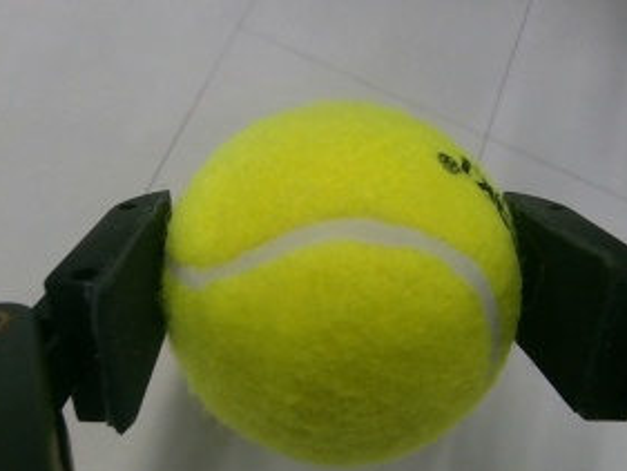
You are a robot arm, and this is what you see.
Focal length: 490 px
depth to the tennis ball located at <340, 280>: 3 inches.
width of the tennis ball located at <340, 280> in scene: 3 inches.
